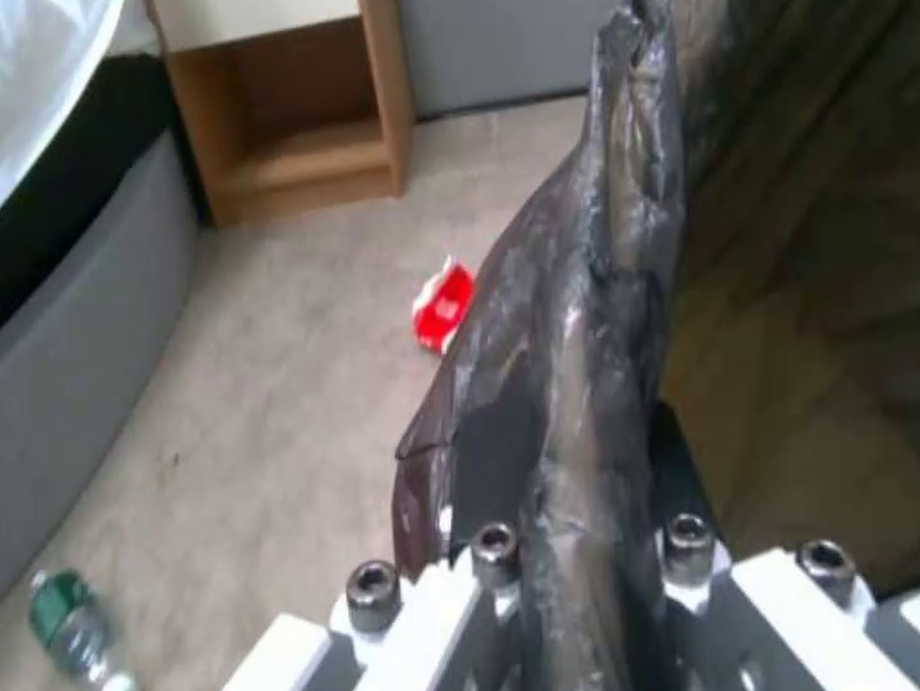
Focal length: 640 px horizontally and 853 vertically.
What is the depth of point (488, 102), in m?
1.536
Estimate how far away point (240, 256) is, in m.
1.204
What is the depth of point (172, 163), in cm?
113.0
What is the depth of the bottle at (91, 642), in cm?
59.1
